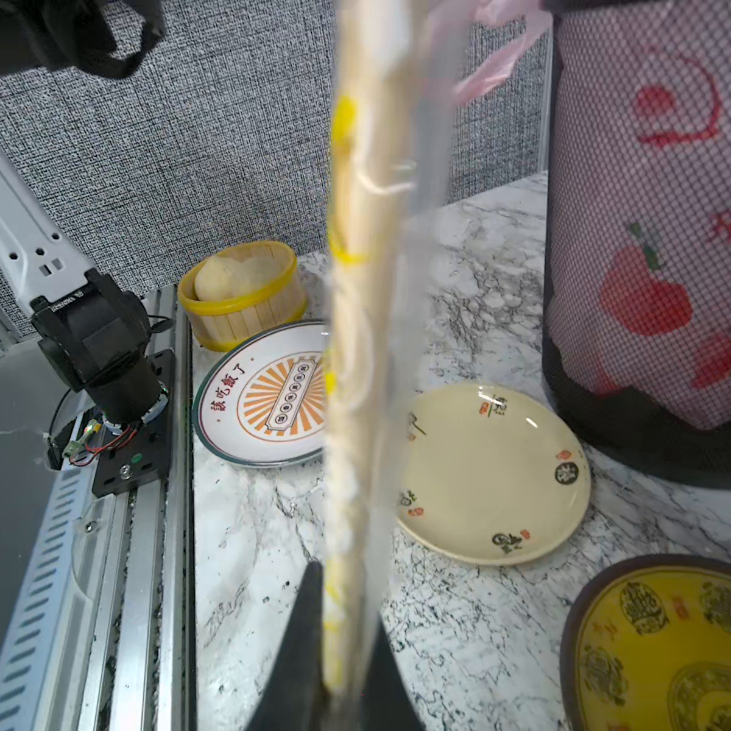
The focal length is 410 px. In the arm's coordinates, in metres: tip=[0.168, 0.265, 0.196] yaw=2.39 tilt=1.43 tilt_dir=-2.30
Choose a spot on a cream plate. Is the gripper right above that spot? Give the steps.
Cream plate: pixel (486, 471)
Spot straight below the gripper: below the picture
Offset right in the picture ≈ 0.084 m
Offset up in the picture ≈ 0.166 m
Picture right, in the arm's axes = (cos(yaw), sin(yaw)) = (cos(2.39), sin(2.39)) = (-0.731, 0.683)
Picture up, in the arm's axes = (-sin(yaw), cos(yaw)) = (-0.683, -0.731)
Move = offset right × picture right + offset up × picture up = 0.084 × (-0.731, 0.683) + 0.166 × (-0.683, -0.731) = (-0.175, -0.064) m
New position = tip + move = (0.168, 0.265) + (-0.175, -0.064) = (-0.007, 0.201) m
Length of the move = √((-0.175)² + (-0.064)²) = 0.186 m
Lined up (within 0.02 m)? 0.186 ≥ 0.02, so no
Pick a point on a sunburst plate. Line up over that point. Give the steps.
Sunburst plate: pixel (233, 440)
Spot straight below the gripper: below the picture
Offset right in the picture ≈ -0.136 m
Offset up in the picture ≈ 0.232 m
Picture right, in the arm's axes = (cos(yaw), sin(yaw)) = (cos(2.39), sin(2.39)) = (-0.731, 0.683)
Picture up, in the arm's axes = (-sin(yaw), cos(yaw)) = (-0.683, -0.731)
Move = offset right × picture right + offset up × picture up = -0.136 × (-0.731, 0.683) + 0.232 × (-0.683, -0.731) = (-0.059, -0.262) m
New position = tip + move = (0.168, 0.265) + (-0.059, -0.262) = (0.109, 0.003) m
Length of the move = √((-0.059)² + (-0.262)²) = 0.269 m
Lined up before moving (within 0.02 m)? 0.269 ≥ 0.02, so no
